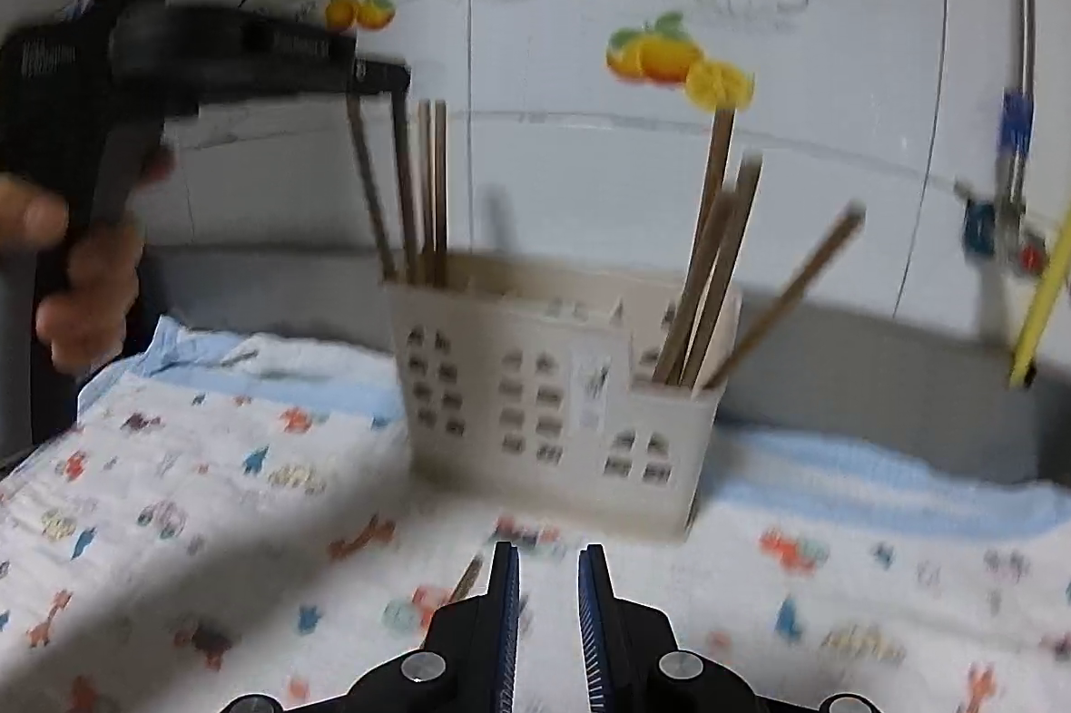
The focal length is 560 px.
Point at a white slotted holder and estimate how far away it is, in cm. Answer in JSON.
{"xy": [525, 366], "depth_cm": 28.9}
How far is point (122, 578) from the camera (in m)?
0.282
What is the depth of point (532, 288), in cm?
33.1
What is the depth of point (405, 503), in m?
0.356
